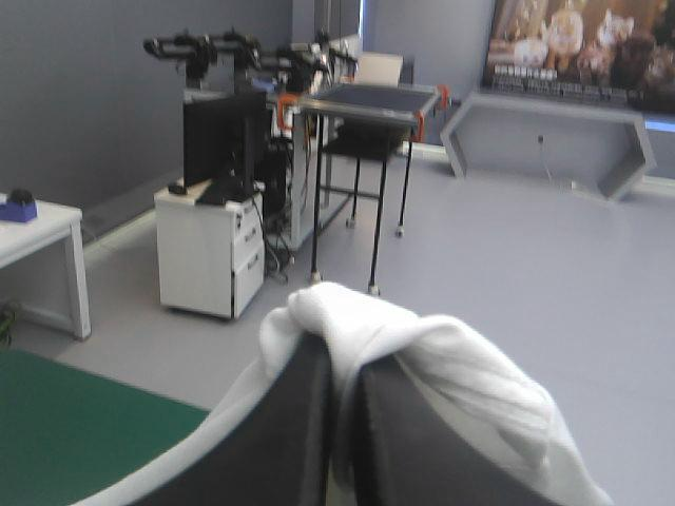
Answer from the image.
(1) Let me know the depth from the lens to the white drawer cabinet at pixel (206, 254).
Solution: About 2.58 m.
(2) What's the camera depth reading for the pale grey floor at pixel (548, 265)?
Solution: About 3.54 m.
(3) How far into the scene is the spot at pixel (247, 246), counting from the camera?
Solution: About 2.71 m.
